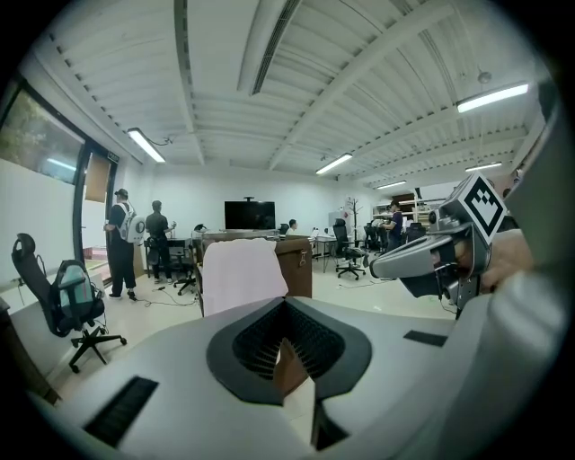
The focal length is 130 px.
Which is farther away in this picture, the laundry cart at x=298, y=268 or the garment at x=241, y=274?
The laundry cart
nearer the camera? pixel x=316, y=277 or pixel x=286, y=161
Pixel x=316, y=277
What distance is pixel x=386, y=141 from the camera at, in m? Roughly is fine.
2.2 meters
